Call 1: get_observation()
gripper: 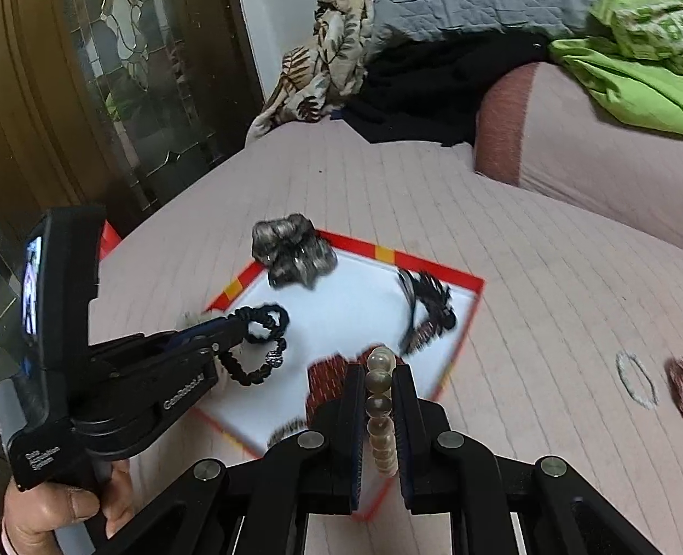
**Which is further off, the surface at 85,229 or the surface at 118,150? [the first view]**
The surface at 118,150

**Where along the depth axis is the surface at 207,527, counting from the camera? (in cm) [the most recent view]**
Approximately 5.0 cm

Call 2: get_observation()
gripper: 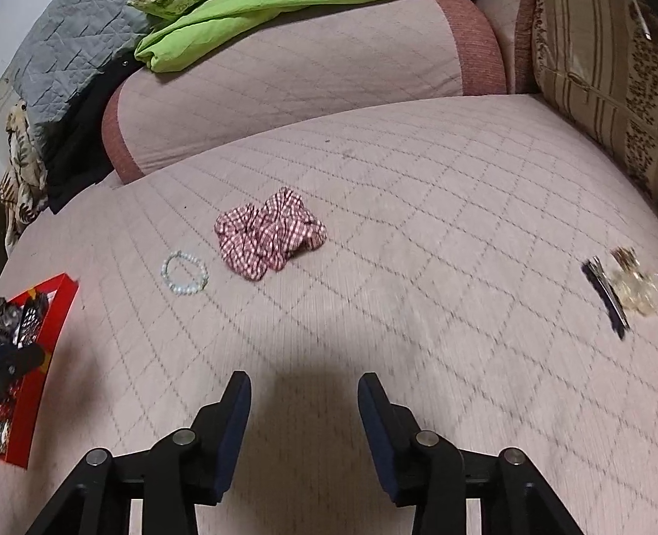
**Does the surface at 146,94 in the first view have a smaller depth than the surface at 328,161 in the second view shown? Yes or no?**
No

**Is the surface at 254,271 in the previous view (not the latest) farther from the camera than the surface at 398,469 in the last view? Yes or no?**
Yes

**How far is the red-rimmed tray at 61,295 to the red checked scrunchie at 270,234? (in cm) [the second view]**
Approximately 30.7 cm

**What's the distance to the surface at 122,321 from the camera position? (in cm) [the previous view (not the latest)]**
Approximately 43.4 cm

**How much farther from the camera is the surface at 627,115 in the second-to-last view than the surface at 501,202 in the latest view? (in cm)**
9.4 cm

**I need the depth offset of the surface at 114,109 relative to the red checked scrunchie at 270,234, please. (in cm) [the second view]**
Approximately 21.6 cm

